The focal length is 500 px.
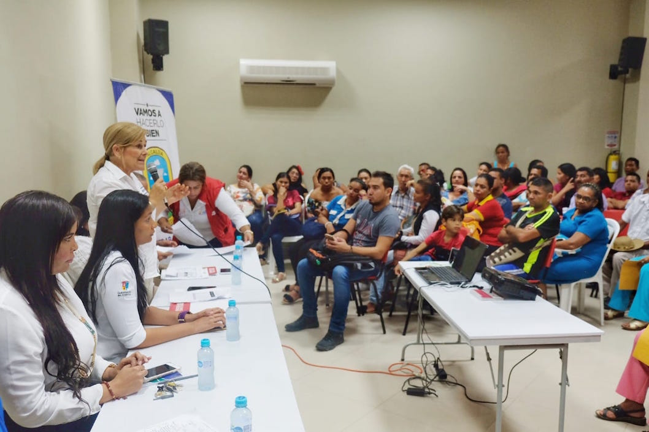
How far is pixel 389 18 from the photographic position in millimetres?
7309

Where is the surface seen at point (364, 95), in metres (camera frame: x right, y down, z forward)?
(0.58, -1.78, 7.39)

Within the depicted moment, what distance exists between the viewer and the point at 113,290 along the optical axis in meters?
1.90

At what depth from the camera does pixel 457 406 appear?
9.55 ft

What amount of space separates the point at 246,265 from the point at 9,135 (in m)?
1.49

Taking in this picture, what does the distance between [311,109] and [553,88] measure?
3.72 m

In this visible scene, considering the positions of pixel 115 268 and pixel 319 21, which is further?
pixel 319 21

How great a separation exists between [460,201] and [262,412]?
472 centimetres

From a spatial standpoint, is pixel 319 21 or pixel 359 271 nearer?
pixel 359 271

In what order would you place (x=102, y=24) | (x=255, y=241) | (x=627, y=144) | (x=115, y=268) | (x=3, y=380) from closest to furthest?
1. (x=3, y=380)
2. (x=115, y=268)
3. (x=102, y=24)
4. (x=255, y=241)
5. (x=627, y=144)

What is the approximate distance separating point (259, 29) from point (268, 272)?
11.5 ft

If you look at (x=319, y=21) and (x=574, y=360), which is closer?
(x=574, y=360)

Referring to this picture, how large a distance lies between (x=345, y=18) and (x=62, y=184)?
511 cm

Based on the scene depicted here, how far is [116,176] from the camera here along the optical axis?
2.79m

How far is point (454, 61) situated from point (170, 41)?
4090 mm

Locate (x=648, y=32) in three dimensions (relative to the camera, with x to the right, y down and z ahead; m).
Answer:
(4.61, -2.62, 7.14)

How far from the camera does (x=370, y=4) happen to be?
726 centimetres

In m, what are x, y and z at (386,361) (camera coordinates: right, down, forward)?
(0.43, 1.03, 3.54)

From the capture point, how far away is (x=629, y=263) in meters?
4.30

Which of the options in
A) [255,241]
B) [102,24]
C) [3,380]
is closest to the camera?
[3,380]

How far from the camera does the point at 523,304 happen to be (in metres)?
2.63

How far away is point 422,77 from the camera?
7449 millimetres

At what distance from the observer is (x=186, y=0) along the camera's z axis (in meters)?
6.89
